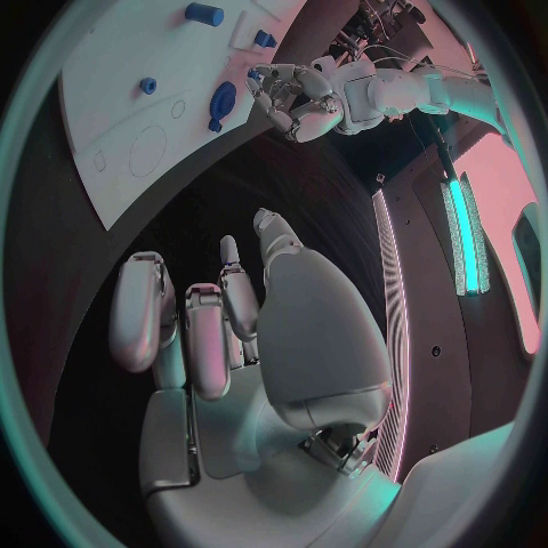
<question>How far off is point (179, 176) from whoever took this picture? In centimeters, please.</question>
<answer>26.2 cm</answer>
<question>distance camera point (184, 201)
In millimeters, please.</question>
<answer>305 mm</answer>
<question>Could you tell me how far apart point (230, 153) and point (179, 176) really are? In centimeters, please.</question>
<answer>20.9 cm</answer>
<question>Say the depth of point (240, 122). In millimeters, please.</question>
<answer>327 mm</answer>
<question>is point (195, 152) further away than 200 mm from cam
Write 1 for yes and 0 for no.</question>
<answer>1</answer>
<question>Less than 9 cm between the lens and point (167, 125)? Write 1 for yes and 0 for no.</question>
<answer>0</answer>
